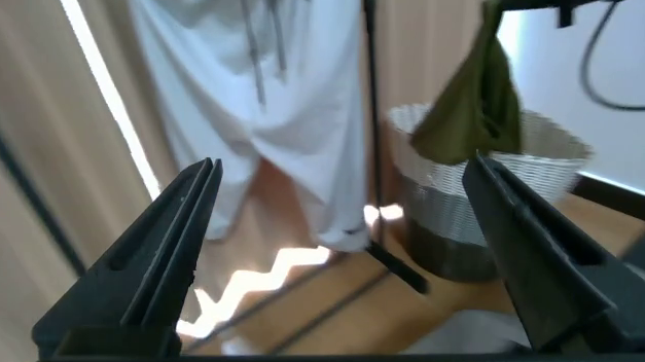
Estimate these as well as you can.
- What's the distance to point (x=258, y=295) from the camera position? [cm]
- 106.0 cm
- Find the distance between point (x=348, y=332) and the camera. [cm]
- 94.0 cm
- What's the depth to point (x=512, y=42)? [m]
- 1.292 m
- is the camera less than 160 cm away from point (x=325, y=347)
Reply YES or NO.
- YES
